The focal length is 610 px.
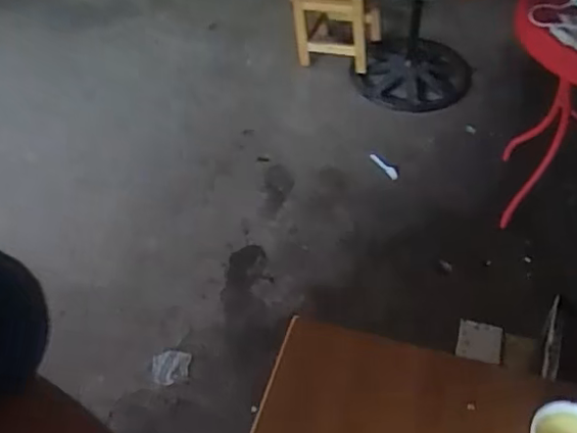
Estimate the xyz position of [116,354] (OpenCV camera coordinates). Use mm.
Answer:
(-487, 401, 1834)

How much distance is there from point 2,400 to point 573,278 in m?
1.904

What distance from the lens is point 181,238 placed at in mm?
2156

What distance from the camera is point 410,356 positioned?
2.582 ft

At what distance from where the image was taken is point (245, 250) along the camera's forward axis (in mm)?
2070

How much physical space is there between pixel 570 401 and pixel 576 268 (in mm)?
1383

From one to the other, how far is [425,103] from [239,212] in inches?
39.77

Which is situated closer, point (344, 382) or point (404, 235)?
point (344, 382)

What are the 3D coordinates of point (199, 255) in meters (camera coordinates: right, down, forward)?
(-0.290, 0.133, 2.102)

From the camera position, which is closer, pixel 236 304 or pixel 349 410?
pixel 349 410

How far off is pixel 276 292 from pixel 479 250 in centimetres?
68.2

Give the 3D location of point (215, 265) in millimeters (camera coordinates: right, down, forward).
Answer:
(-232, 161, 2065)

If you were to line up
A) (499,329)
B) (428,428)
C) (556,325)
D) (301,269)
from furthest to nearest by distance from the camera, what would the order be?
(301,269) → (499,329) → (556,325) → (428,428)

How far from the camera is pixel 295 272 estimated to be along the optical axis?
200.1 cm

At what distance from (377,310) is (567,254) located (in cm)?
68.8

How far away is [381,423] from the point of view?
29.32 inches

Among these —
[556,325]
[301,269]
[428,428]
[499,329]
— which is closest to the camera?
[428,428]

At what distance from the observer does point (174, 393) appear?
172.7 cm

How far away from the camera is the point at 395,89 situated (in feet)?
8.956

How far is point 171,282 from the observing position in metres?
2.063

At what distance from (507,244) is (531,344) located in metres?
0.365

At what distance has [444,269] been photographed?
1.887 meters

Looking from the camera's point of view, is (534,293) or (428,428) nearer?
(428,428)
